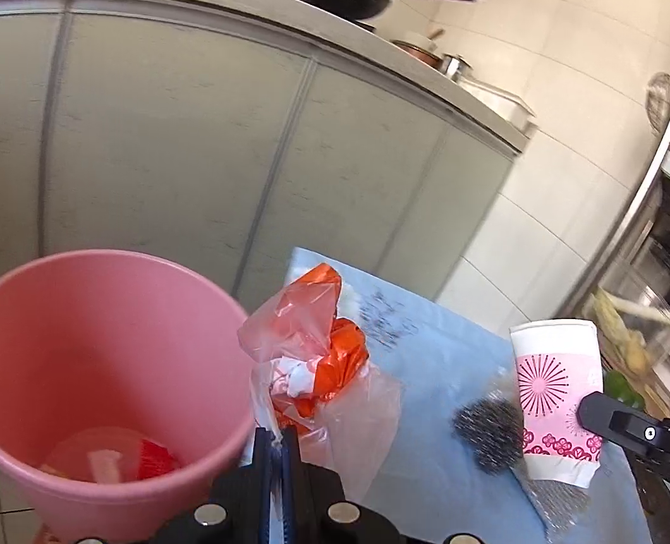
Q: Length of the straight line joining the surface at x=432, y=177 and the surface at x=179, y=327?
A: 0.779 meters
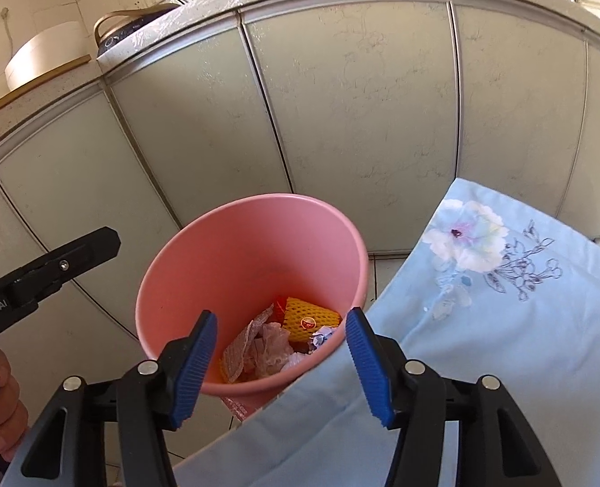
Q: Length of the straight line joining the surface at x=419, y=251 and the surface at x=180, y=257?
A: 0.248 meters
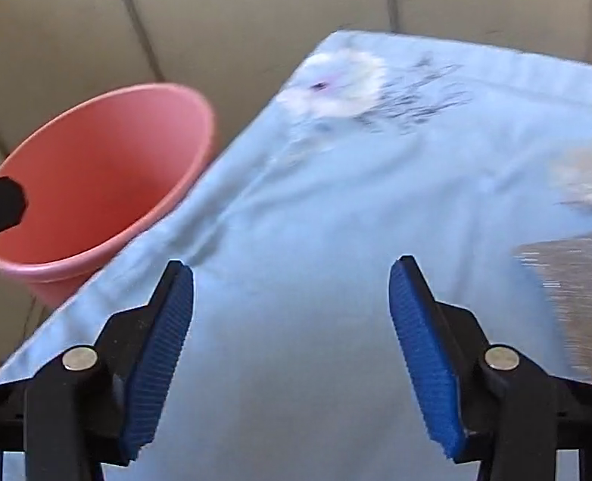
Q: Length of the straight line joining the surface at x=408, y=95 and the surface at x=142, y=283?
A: 0.217 meters
